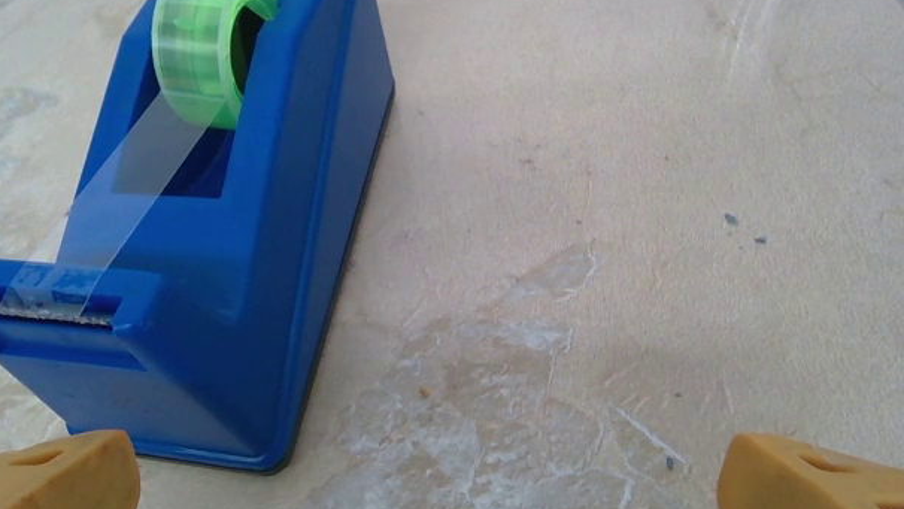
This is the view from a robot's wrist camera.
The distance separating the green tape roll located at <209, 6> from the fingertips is 12 cm.
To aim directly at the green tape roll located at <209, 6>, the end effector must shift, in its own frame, up.
